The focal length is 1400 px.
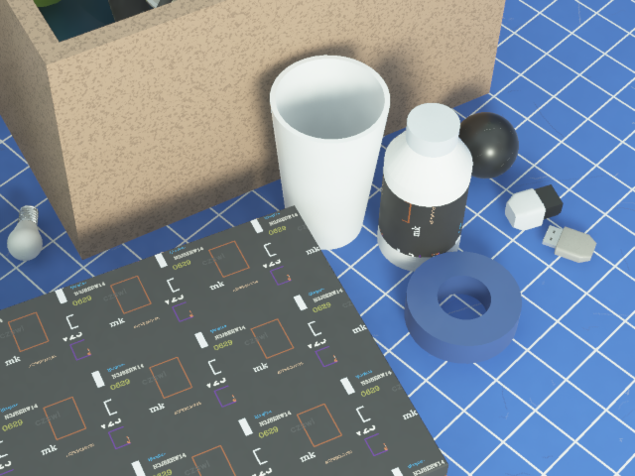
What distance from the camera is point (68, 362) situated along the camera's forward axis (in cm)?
75.4

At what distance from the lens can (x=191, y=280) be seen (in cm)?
78.9

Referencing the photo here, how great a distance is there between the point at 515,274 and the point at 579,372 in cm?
7.7

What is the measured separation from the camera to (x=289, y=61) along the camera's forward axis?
824 millimetres

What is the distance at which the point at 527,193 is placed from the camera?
2.878 ft

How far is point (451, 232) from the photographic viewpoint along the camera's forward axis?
84.0 cm

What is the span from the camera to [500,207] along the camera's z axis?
89.4 cm

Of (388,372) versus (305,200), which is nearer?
(388,372)

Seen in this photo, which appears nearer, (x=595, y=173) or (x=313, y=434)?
(x=313, y=434)

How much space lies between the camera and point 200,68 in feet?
2.588

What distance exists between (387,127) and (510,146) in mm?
88

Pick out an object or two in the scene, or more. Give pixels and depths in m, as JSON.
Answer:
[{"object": "bottle", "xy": [424, 188], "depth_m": 0.801}, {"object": "bulb", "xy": [26, 235], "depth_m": 0.846}]

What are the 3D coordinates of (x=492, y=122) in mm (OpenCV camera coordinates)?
(110, -73, 881)

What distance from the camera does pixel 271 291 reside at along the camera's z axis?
2.576 feet

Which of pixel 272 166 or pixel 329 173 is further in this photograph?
pixel 272 166

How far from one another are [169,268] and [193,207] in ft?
0.310

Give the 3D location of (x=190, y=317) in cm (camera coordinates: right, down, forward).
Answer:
(-7.0, 4.4, 77.3)

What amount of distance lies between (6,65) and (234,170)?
0.152 metres
